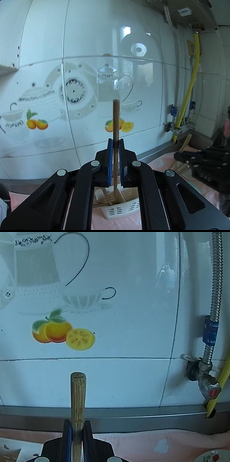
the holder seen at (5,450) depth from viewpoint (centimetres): 23.0
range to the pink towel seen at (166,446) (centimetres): 36.3
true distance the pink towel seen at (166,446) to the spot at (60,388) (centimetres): 26.3
